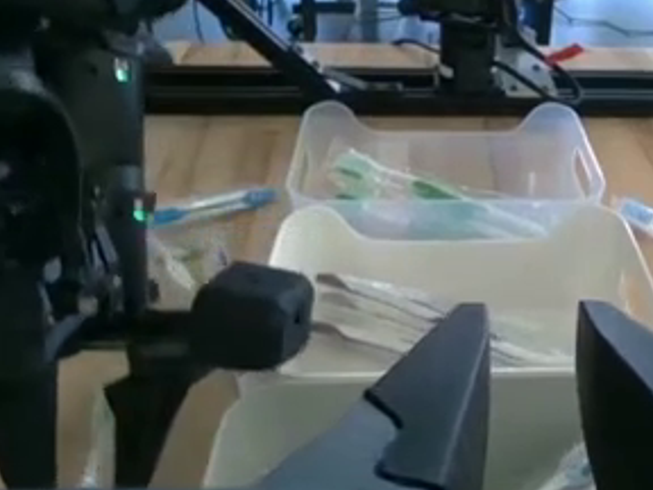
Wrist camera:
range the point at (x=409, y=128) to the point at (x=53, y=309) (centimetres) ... 44.8
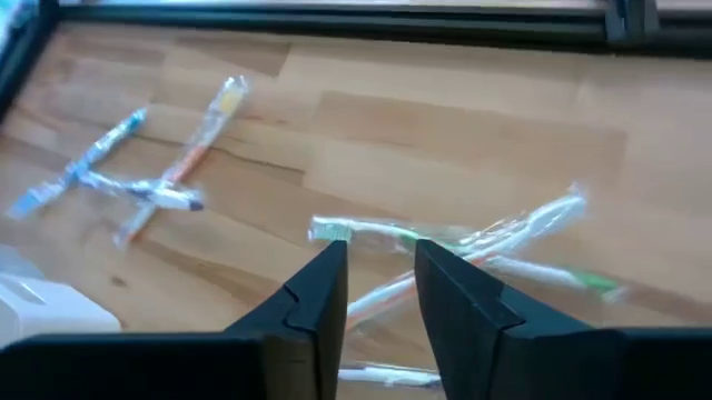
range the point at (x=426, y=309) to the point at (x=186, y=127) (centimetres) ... 34.3
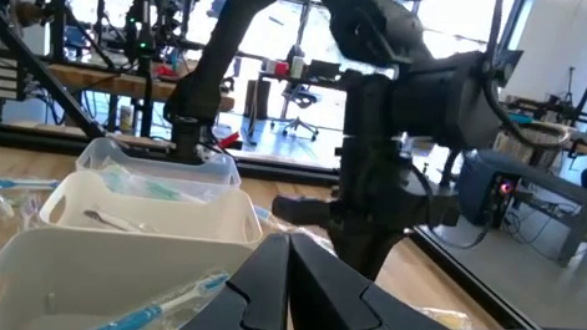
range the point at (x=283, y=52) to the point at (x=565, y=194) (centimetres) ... 299.3
